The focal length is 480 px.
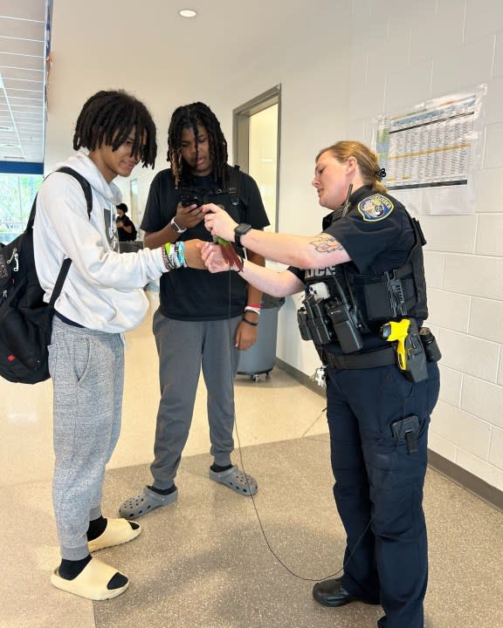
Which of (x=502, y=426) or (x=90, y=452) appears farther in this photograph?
(x=502, y=426)

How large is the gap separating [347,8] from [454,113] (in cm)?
135

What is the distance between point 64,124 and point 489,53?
763 centimetres

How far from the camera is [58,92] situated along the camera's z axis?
19.2 feet

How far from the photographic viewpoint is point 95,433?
1.57 metres

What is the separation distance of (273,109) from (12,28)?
2.49 metres

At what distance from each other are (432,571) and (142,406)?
2241 mm

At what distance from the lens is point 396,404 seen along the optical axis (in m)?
1.33

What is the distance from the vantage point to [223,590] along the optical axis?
5.64ft

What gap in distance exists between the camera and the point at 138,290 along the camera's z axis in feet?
5.33

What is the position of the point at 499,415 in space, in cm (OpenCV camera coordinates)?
(117, 48, 226)

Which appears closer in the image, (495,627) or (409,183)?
(495,627)

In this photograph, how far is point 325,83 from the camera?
3445 mm

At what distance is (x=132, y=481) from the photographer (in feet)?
8.08

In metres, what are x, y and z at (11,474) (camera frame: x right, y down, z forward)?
(-1.26, 0.84, 2.50)

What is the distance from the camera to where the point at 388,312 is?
1.32 m

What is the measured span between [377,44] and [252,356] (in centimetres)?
236

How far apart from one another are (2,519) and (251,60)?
4076 millimetres

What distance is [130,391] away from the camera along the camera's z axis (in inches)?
150

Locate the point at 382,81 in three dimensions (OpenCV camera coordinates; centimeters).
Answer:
(78, -138, 283)

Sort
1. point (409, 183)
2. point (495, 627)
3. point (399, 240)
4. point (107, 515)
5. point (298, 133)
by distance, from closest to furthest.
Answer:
point (399, 240) < point (495, 627) < point (107, 515) < point (409, 183) < point (298, 133)

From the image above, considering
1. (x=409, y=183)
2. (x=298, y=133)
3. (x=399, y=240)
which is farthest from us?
(x=298, y=133)
